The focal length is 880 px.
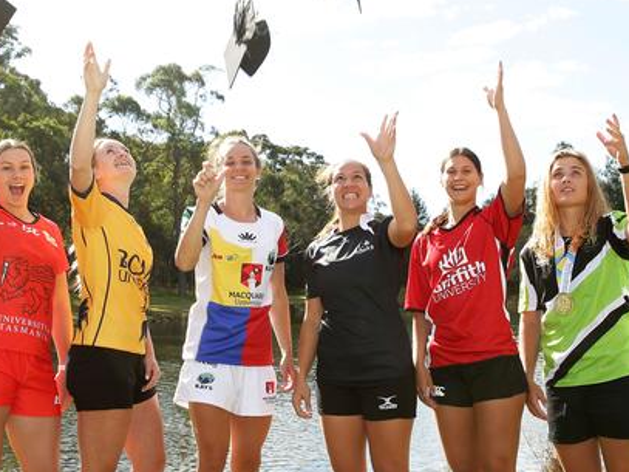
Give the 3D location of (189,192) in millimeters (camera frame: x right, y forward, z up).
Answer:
(-7672, 53641, 2651)

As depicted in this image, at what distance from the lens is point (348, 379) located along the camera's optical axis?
187 inches

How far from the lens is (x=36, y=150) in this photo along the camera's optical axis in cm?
4030

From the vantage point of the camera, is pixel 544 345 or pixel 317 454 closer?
pixel 544 345

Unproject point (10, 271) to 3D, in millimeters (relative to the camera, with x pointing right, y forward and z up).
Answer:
(-1500, 4279, -175)

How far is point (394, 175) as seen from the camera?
483 centimetres

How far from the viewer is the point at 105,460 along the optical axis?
14.3 feet

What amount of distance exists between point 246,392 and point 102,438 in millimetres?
837

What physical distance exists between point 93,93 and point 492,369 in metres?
2.50

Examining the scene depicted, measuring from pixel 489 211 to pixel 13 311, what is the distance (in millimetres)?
2588

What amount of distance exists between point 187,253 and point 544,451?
941cm

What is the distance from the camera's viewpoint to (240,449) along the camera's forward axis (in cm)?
482

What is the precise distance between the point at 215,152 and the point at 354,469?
2022mm

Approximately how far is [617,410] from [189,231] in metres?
2.46

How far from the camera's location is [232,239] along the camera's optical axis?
16.3ft

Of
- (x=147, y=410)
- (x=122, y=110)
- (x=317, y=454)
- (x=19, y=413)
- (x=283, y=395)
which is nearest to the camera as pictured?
(x=19, y=413)

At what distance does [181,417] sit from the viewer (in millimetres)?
18486

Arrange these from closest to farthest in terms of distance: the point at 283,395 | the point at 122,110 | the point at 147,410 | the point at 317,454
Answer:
the point at 147,410
the point at 317,454
the point at 283,395
the point at 122,110

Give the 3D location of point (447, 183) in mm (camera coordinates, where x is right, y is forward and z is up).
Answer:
(747, 4984, 296)

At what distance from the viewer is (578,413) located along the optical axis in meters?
4.68

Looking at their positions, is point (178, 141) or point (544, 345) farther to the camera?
point (178, 141)

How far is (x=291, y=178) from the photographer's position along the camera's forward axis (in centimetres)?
5788

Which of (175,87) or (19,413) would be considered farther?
(175,87)
